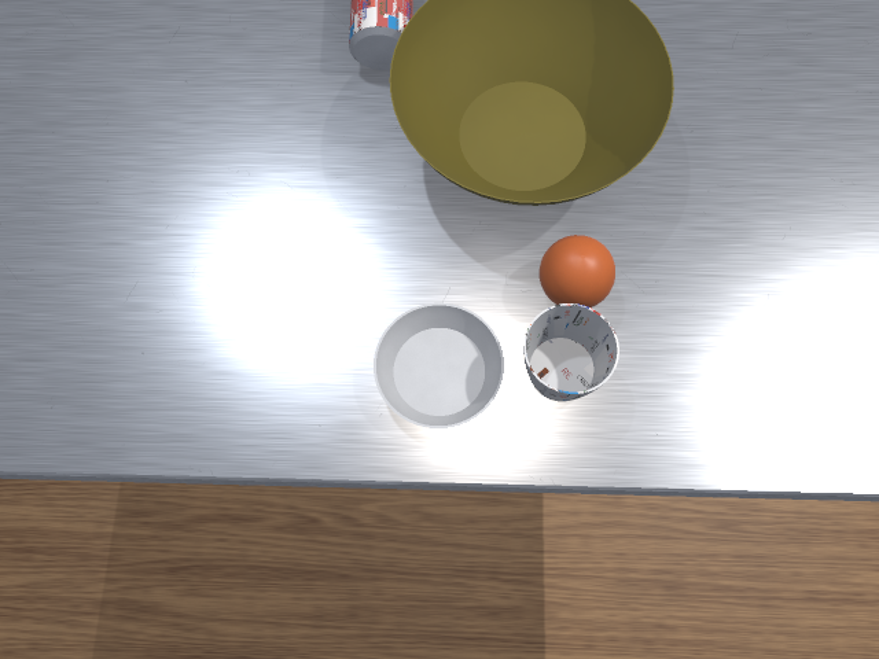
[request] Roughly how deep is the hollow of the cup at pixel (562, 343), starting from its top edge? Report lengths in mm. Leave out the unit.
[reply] 51
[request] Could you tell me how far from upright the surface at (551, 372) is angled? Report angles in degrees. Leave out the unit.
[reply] 90
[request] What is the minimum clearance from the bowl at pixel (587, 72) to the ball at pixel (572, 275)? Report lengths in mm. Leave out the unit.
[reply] 26
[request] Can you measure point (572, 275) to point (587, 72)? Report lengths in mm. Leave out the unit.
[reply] 201
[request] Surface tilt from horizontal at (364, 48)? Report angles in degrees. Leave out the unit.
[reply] 90
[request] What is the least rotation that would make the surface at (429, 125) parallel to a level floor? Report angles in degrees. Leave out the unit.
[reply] 53
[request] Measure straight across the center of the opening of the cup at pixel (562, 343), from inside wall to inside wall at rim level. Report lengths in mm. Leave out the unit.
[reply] 63
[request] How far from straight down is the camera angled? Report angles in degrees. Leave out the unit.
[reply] 19
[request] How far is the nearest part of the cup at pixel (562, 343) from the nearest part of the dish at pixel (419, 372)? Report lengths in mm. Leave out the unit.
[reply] 15
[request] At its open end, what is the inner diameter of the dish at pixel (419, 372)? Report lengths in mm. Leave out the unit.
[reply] 92
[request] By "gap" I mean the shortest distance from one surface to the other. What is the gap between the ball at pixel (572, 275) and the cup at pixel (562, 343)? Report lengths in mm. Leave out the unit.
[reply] 11
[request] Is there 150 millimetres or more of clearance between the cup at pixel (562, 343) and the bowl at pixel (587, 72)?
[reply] no
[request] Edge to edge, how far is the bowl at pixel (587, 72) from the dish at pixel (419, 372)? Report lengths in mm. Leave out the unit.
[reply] 82
